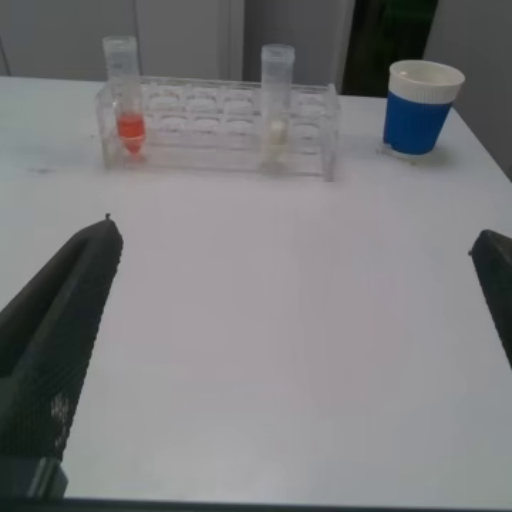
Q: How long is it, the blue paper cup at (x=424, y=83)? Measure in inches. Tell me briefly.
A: At its longest, the blue paper cup at (x=424, y=83) measures roughly 4.1in.
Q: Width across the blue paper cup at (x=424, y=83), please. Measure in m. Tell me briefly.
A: The blue paper cup at (x=424, y=83) is approximately 0.062m in width.
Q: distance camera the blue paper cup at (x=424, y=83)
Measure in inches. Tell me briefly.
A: The z-distance from the camera to the blue paper cup at (x=424, y=83) is 20.3in.
